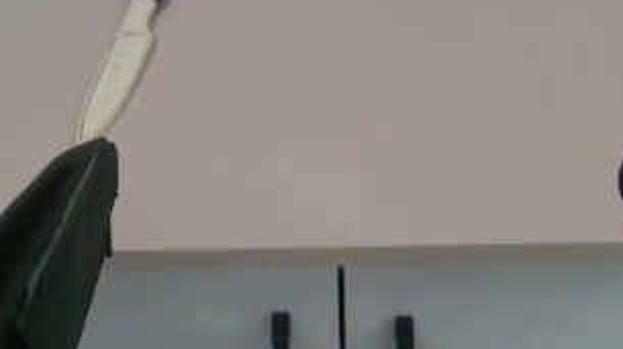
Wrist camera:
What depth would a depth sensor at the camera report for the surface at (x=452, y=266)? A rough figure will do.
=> 39 centimetres
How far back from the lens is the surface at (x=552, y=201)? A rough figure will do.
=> 37 centimetres
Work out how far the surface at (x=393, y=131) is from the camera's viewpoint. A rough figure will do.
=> 40 centimetres
